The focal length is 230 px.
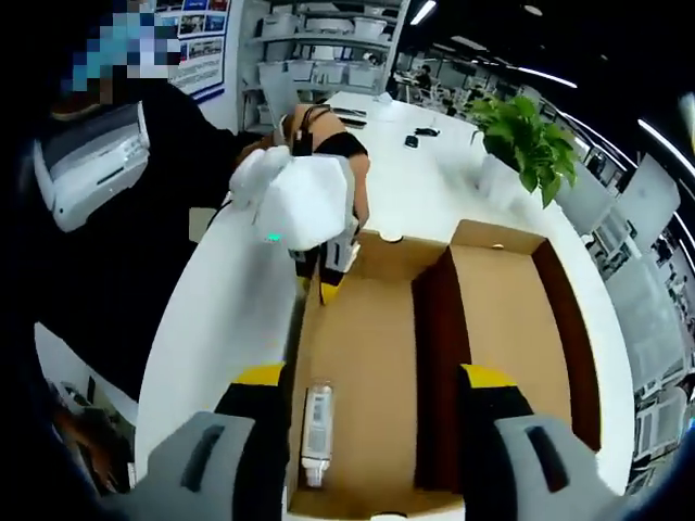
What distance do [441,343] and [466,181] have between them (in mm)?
581

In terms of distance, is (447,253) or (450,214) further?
(450,214)

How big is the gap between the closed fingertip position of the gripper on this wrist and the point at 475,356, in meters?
0.148

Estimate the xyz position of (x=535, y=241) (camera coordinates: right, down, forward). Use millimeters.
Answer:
(288, -38, 303)

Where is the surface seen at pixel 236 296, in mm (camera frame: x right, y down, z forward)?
(-193, 49, 310)

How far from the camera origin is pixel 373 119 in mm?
899

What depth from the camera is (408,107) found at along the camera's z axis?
1223 millimetres

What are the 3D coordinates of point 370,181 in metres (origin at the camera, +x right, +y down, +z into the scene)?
(0.019, -0.207, 0.548)

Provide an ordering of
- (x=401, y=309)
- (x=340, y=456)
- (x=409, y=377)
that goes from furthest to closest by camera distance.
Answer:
(x=401, y=309) > (x=409, y=377) > (x=340, y=456)

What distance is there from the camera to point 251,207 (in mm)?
430

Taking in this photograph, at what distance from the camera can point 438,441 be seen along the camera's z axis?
0.205 m

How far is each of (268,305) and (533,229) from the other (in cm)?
75.7

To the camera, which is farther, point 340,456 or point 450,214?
point 450,214

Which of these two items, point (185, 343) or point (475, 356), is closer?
point (475, 356)

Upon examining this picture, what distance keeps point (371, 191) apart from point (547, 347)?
0.474 metres

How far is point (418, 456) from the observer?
205 millimetres

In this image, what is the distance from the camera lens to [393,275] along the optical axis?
355 mm

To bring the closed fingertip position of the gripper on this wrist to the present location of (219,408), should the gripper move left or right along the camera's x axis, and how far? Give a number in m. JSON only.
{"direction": "left", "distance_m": 0.065}

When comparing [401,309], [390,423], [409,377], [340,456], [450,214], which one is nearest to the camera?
[340,456]

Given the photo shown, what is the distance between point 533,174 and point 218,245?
0.763 metres

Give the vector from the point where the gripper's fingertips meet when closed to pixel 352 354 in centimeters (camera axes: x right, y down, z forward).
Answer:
(-2.5, 6.2, 15.7)

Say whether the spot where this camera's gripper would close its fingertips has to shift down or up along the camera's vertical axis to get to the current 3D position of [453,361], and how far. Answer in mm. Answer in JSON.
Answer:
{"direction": "down", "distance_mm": 61}

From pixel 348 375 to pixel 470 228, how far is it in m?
0.255

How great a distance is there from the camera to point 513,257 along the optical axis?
31.6 cm

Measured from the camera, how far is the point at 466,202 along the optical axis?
57.7 centimetres

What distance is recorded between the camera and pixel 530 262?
31.7cm

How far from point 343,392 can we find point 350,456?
0.085 meters
